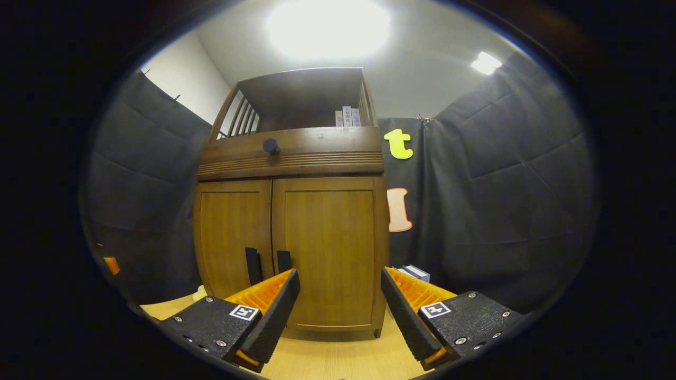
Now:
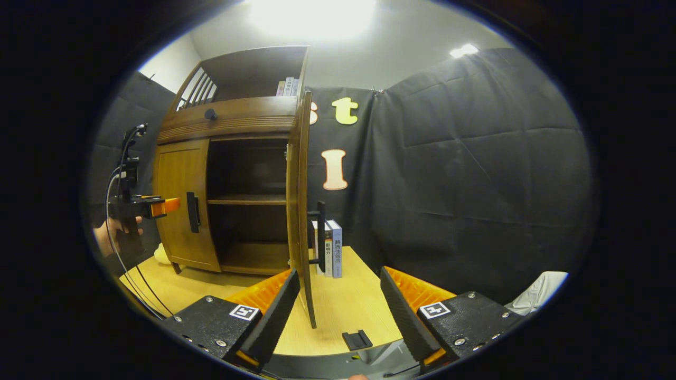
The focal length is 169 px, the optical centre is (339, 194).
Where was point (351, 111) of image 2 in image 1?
[405, 143]
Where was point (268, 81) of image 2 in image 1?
[322, 110]
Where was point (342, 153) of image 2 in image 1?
[404, 191]
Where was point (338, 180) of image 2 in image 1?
[402, 220]
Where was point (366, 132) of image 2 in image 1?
[423, 165]
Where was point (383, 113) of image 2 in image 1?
[439, 143]
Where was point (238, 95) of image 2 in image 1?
[289, 128]
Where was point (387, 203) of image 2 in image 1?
[460, 240]
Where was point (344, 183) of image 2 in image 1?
[409, 224]
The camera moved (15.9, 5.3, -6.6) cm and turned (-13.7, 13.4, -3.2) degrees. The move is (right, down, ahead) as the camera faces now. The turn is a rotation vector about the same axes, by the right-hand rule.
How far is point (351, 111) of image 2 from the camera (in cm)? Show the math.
In image 1: (405, 143)
Lens distortion: too large to triangulate
Depth by eye ~ 120.0 cm
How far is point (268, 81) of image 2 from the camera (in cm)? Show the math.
In image 1: (322, 110)
Lens distortion: too large to triangulate
Depth by eye ~ 67.9 cm
